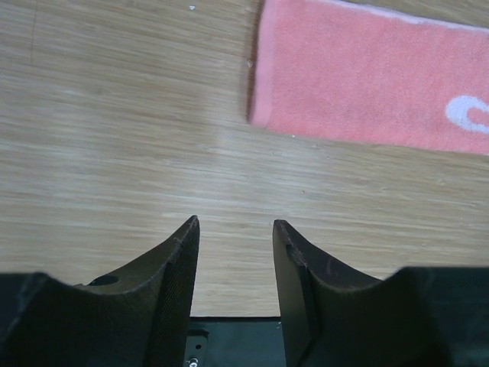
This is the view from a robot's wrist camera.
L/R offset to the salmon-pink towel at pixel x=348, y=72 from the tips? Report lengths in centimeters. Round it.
10 cm right
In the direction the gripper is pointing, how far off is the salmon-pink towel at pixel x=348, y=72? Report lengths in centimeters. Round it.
about 18 cm
